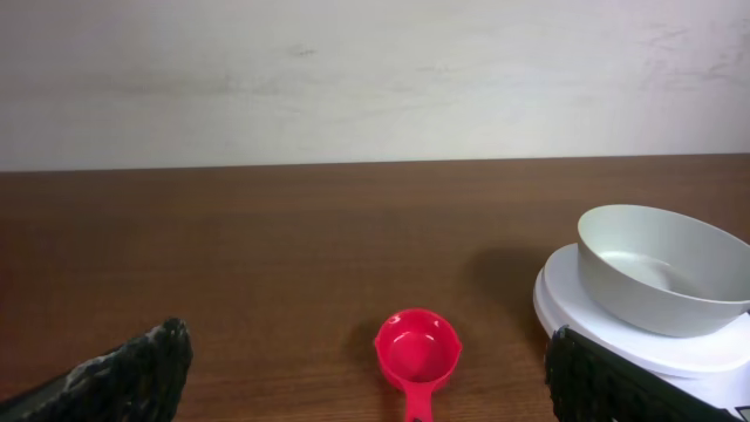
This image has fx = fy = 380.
| fingertips to the bowl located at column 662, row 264 | 0.338 metres |
| fingertips to the red scoop | 0.213 metres |
